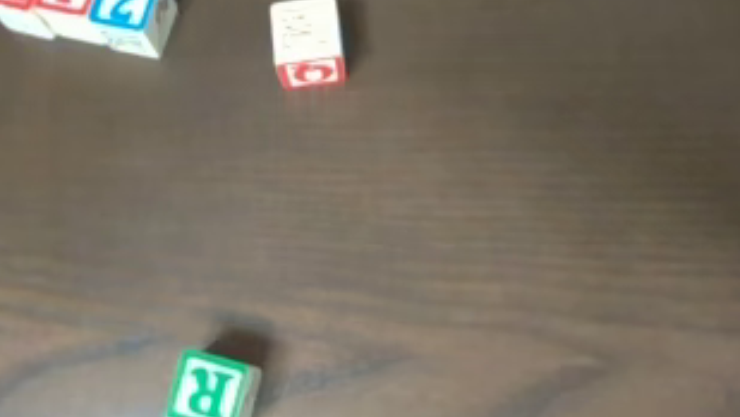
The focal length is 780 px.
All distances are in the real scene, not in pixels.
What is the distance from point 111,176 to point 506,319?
193 millimetres

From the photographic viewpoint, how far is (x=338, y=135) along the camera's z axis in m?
0.364

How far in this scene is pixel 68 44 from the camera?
383 mm

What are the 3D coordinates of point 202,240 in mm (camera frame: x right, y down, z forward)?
(-78, 15, 354)

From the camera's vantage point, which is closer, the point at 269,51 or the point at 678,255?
the point at 678,255

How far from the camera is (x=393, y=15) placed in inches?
14.89

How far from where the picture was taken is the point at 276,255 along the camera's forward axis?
351 millimetres

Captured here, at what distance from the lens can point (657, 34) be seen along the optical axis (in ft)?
1.214

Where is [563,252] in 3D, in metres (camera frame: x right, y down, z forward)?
(0.080, 0.019, 0.346)

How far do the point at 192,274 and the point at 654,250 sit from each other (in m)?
0.199

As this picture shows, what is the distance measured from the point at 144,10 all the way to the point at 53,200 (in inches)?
4.00

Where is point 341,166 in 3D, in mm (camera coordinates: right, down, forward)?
(-14, -19, 360)

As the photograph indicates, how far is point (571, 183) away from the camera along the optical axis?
0.354m

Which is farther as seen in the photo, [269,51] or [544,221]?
[269,51]

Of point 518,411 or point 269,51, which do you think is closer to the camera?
point 518,411

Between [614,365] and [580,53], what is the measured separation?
0.453ft

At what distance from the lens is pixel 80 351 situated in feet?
1.125

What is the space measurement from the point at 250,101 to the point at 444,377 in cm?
15.5

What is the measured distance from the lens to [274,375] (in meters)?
0.337

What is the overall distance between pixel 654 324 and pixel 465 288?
0.076 m

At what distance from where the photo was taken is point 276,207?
35.6 cm
